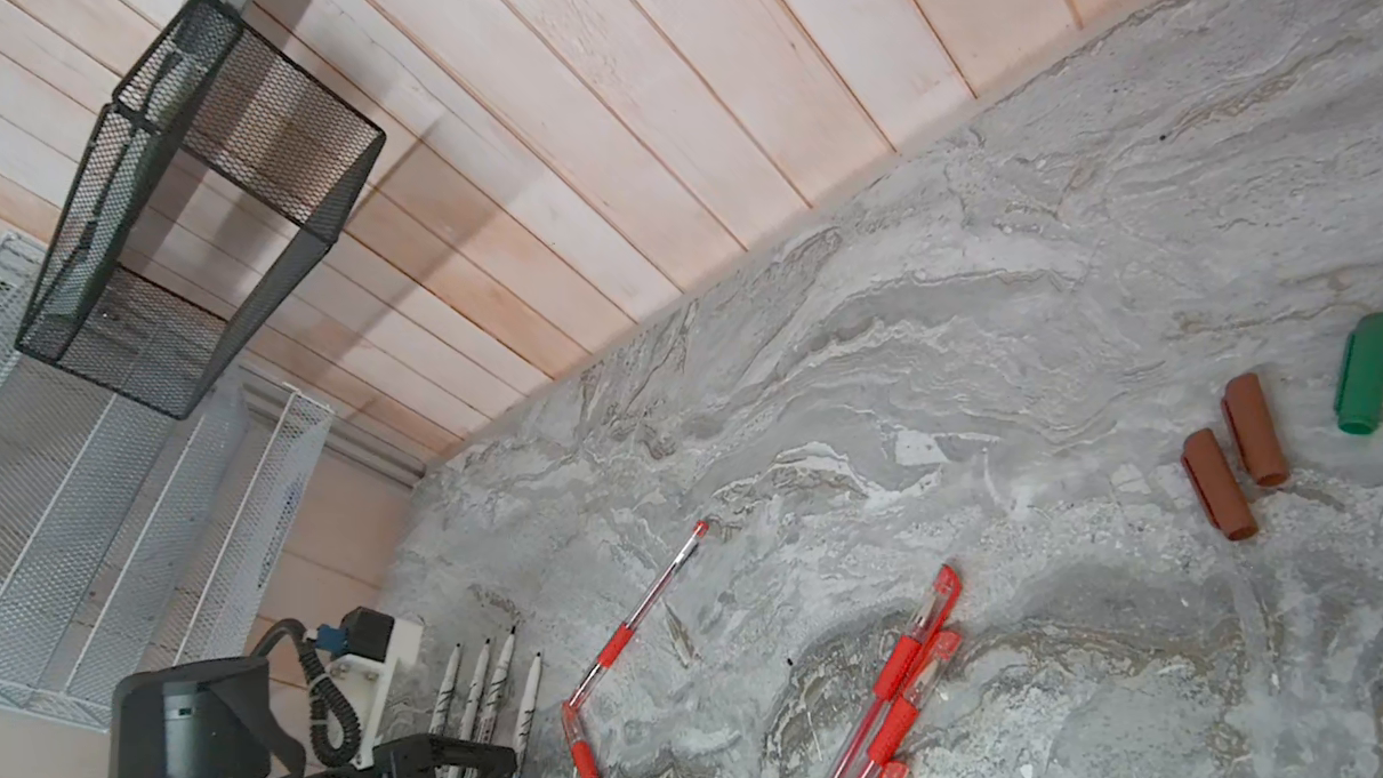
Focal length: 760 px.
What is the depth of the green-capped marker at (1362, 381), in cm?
27.0
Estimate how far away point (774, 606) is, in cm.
43.8
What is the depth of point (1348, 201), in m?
0.309
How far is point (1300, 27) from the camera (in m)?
0.356
